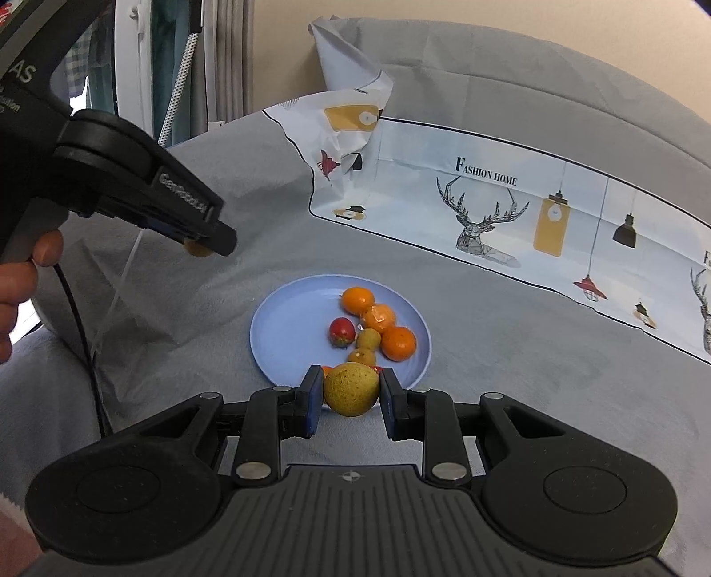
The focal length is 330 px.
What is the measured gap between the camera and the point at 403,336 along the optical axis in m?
0.35

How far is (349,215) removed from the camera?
2.030 feet

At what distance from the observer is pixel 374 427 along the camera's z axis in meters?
0.29

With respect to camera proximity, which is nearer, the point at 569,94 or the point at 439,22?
the point at 569,94

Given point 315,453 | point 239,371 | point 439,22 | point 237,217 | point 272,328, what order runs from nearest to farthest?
point 315,453 → point 239,371 → point 272,328 → point 237,217 → point 439,22

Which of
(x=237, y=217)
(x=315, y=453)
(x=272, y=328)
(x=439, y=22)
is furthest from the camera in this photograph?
(x=439, y=22)

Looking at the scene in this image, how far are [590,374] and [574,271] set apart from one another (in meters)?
0.26

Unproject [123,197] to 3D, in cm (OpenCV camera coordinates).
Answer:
(-9.1, -4.0, 10.5)

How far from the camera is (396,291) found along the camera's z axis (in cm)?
45.5

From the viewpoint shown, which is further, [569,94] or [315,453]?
[569,94]

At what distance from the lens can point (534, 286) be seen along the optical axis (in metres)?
0.49

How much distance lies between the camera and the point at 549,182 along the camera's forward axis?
1.755 ft

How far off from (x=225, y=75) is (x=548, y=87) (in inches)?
34.19

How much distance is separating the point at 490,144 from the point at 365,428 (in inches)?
22.06

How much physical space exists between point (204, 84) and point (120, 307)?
2.431 ft

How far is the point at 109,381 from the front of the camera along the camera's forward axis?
273 millimetres

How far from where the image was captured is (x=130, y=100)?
76.8cm

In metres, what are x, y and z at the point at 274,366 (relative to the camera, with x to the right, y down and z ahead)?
(-0.081, 0.070, 0.332)

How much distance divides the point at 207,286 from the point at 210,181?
0.455ft

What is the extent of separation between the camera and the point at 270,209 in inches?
19.31

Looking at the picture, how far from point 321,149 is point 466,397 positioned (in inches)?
19.36

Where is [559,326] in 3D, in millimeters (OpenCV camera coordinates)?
(304, 42, 425)

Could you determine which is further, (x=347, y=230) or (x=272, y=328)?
(x=347, y=230)
